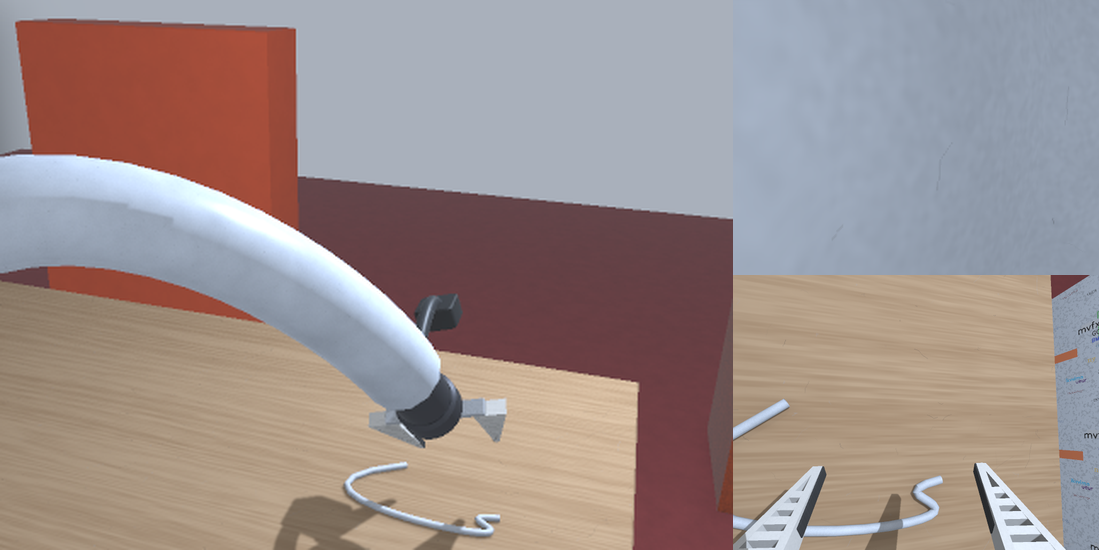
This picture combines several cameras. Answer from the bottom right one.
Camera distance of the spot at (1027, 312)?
24.3 centimeters
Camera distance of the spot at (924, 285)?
21.2 centimeters
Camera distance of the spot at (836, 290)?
18.9 centimeters
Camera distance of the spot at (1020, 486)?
22.4 centimeters
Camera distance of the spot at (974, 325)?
22.4 centimeters
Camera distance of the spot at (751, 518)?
16.1 centimeters
